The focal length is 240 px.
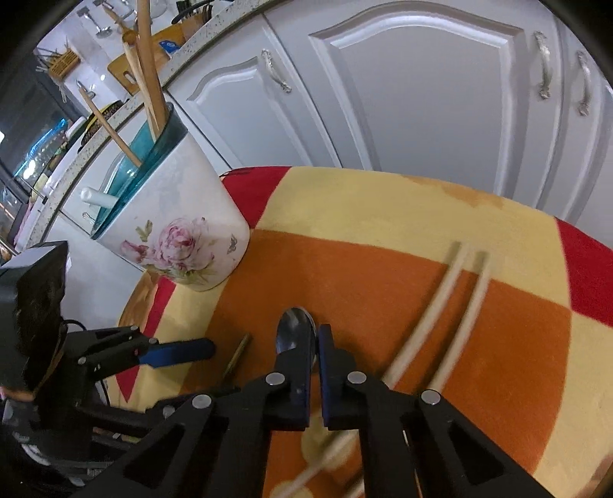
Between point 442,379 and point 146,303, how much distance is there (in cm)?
31.6

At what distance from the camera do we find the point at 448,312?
0.114m

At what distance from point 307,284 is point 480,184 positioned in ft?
1.334

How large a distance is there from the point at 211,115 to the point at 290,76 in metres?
0.327

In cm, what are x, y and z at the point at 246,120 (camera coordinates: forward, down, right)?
(49.9, -38.6, -15.9)

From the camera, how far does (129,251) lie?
0.435ft

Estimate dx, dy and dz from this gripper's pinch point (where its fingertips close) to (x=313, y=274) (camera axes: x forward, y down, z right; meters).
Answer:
(0.036, -0.035, 0.002)

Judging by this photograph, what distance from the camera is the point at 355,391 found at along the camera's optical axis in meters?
0.074

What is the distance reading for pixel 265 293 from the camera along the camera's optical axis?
0.175 m

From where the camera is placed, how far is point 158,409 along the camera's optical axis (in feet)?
0.294

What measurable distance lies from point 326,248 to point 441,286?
0.278 feet

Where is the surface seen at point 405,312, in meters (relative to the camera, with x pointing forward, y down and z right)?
(0.126, 0.023, 0.055)

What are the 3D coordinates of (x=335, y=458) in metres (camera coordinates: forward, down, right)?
(0.099, 0.102, 0.014)

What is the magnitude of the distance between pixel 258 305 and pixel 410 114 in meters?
0.375

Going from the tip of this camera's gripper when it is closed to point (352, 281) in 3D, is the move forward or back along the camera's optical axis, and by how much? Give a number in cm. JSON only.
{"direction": "forward", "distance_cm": 2.1}

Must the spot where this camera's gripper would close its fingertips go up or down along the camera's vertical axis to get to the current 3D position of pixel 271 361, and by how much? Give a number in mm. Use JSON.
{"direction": "down", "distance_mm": 22}

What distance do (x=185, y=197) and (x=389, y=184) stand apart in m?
0.154

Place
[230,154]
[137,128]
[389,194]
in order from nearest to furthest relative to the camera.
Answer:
[389,194]
[137,128]
[230,154]

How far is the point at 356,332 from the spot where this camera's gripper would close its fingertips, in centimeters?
2.6

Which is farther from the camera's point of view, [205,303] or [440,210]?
[205,303]

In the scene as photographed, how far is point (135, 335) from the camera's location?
0.487ft

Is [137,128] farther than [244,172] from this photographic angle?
Yes

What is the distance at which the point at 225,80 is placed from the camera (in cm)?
38.1

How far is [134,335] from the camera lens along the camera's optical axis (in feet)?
0.486

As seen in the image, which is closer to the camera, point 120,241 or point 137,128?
point 120,241

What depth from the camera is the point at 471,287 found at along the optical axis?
0.372 ft

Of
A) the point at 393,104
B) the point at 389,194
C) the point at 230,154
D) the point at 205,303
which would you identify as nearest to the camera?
the point at 389,194
